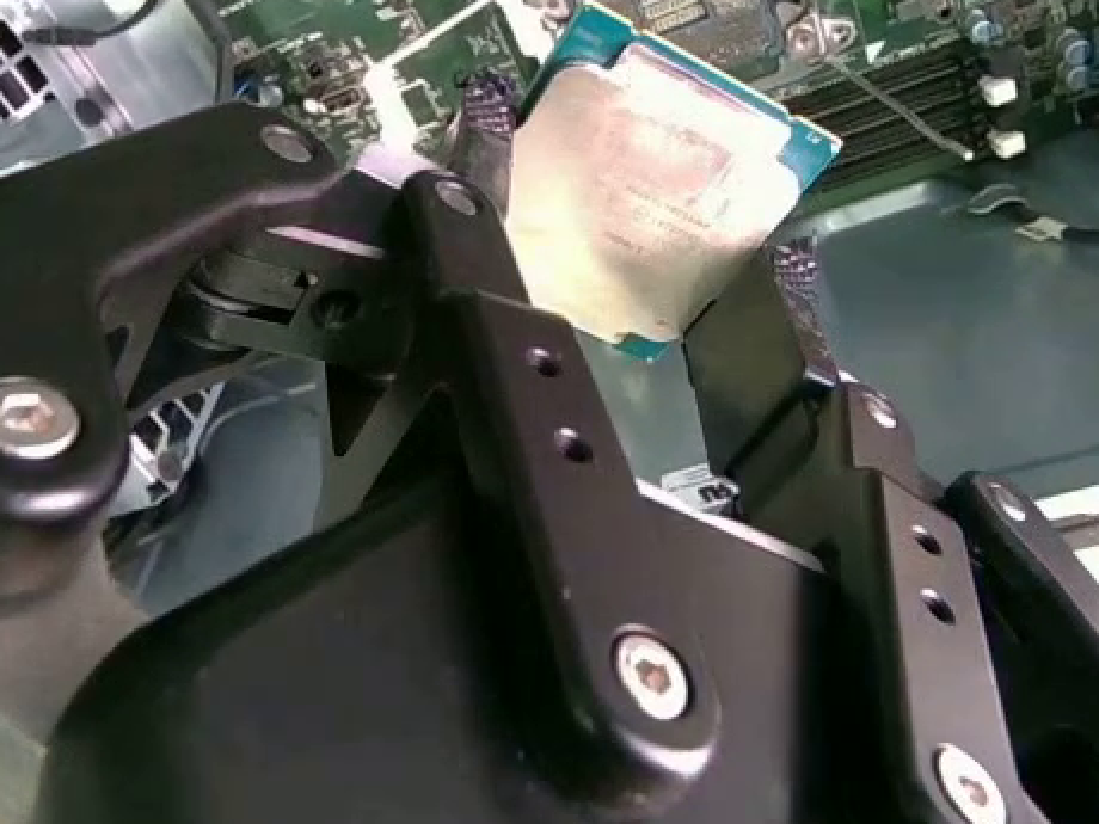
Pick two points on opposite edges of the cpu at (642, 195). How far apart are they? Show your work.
Physical size: about 4.2 cm
Opposite edges: (517, 124), (746, 254)
Size in pixels = sqrt((746 - 517)^2 + (254 - 124)^2) = 263 px
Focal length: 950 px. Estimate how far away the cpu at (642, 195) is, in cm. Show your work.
Depth = focal length * physical size / size in pixels = 950 * 4.2 / 263 = 15.2 cm
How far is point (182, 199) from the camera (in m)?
0.088
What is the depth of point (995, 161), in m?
0.324
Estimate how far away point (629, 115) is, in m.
0.135
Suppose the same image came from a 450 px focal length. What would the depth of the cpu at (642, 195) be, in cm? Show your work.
Depth = focal length * physical size / size in pixels = 450 * 4.2 / 263 = 7.2 cm
